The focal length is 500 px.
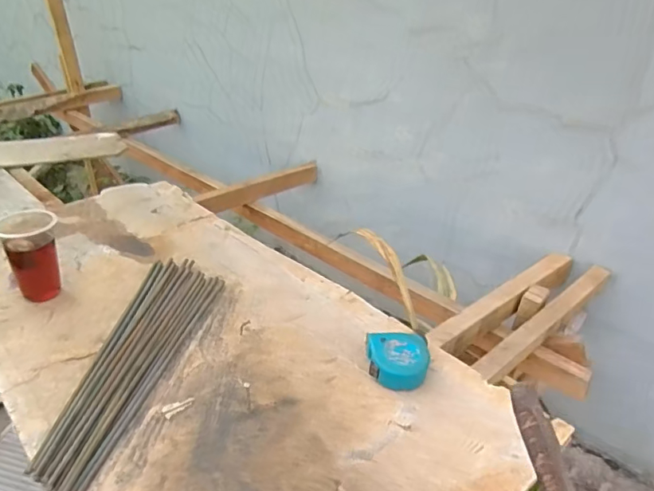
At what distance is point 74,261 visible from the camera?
0.894 meters

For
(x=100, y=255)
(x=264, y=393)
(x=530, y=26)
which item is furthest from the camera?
(x=530, y=26)

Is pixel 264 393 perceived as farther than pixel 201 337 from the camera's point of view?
No

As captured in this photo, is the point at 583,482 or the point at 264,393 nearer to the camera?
the point at 264,393

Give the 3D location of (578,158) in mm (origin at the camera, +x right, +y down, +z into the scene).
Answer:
(523, -183, 1082)

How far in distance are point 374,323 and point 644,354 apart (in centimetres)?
73.0

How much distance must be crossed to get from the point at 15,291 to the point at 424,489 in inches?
27.24

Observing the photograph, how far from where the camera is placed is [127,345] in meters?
0.687

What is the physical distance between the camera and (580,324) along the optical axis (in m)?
1.155

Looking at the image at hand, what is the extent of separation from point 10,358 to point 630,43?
1.153 meters

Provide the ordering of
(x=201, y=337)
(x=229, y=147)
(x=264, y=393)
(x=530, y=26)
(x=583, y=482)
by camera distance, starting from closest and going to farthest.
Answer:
(x=264, y=393), (x=201, y=337), (x=530, y=26), (x=583, y=482), (x=229, y=147)

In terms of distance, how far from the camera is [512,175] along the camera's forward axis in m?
1.201

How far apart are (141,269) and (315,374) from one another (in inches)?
15.38

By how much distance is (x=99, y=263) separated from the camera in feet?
2.923

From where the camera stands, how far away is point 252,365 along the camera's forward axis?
68.9cm

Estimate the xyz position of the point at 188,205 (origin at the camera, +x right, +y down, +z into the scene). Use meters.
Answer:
(-0.313, -0.090, 1.108)

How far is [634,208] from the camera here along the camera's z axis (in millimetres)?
1046

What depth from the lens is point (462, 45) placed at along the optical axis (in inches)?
45.14

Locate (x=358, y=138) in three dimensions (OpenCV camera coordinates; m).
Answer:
(0.085, -0.307, 1.445)

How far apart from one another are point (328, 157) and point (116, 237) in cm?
77.9

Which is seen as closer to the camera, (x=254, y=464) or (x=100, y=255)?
(x=254, y=464)

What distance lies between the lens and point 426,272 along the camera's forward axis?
130.5 centimetres

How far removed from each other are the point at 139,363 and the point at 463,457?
42.7cm
